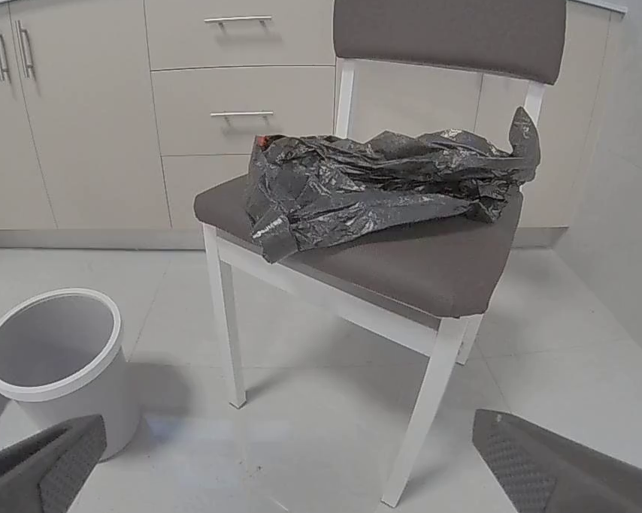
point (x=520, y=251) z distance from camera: 1.248 m
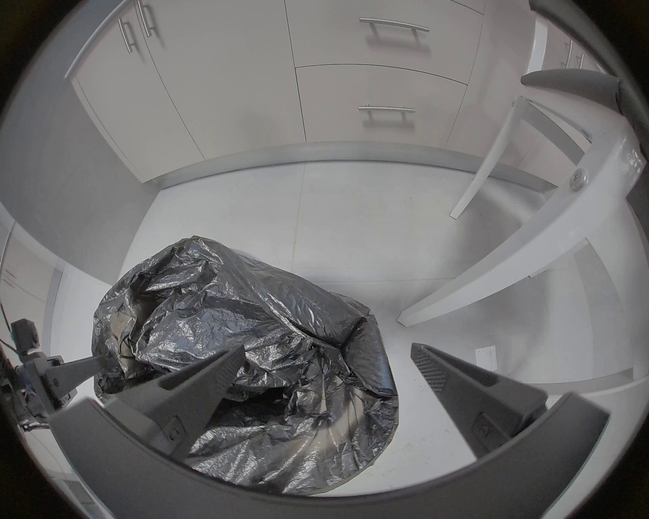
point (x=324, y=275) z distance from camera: 0.406 m
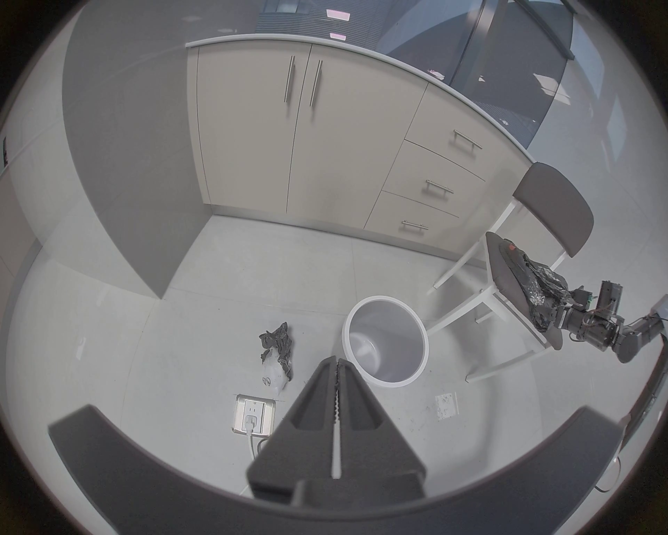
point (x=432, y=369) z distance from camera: 0.617 m
